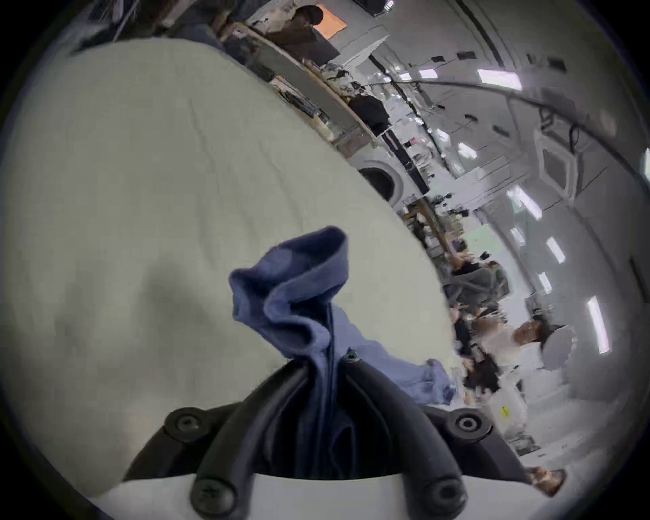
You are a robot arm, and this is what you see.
[request] Camera-to-spot at pixel (275, 169) range?
[reply] 33.9 centimeters from the camera.
[request] Out of the spot at pixel (451, 226) and the spot at pixel (407, 308), which one is the farther away?
[reply] Probably the spot at pixel (451, 226).
[request] What is the direct line distance between the spot at pixel (395, 282) and the spot at pixel (464, 329)?
[reply] Close to 111.7 centimeters.
[request] Could you check if the spot at pixel (303, 374) is closer to the camera than 5.4 centimeters? (Y/N)
[reply] N
[request] Does the spot at pixel (395, 282) lie farther from the camera than the spot at pixel (185, 282)? (Y/N)
[reply] Y
